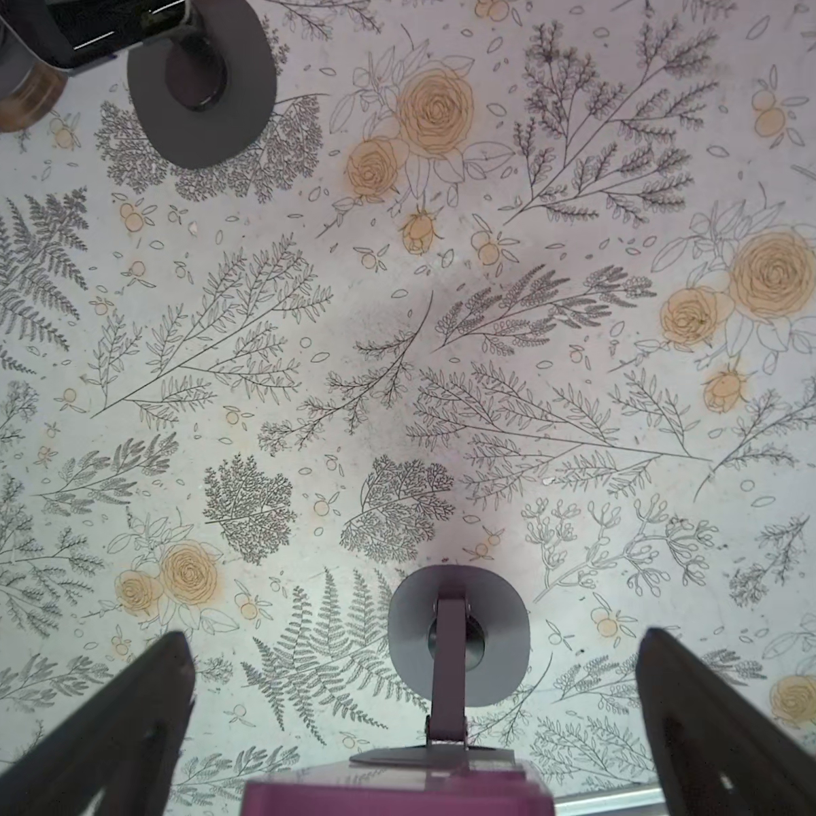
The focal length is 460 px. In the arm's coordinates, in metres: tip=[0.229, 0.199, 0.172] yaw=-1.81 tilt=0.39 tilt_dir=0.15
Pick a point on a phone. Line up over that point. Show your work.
Phone: at (72, 32)
Going straight down, the gripper lands at: (457, 460)
Error right in the picture ≈ -0.152 m
Error up in the picture ≈ 0.178 m
Picture right, in the arm's axes = (cos(yaw), sin(yaw)) = (cos(-1.81), sin(-1.81)) = (-0.237, -0.972)
Picture up, in the arm's axes = (-sin(yaw), cos(yaw)) = (0.972, -0.237)
Move = error right · picture right + error up · picture up = -0.152 · (-0.237, -0.972) + 0.178 · (0.972, -0.237) = (0.209, 0.106) m
New position = tip + move = (0.229, 0.199) + (0.209, 0.106) = (0.438, 0.305) m
Length of the move = √(0.209² + 0.106²) = 0.234 m
Lined up already (within 0.02 m)? 0.234 ≥ 0.02, so no
